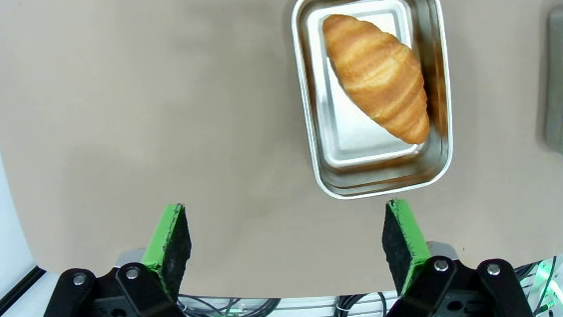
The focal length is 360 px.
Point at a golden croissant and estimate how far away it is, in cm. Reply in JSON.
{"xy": [377, 70], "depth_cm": 29.3}
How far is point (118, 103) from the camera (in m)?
0.364
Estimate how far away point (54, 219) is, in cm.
40.5
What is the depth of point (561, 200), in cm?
36.1
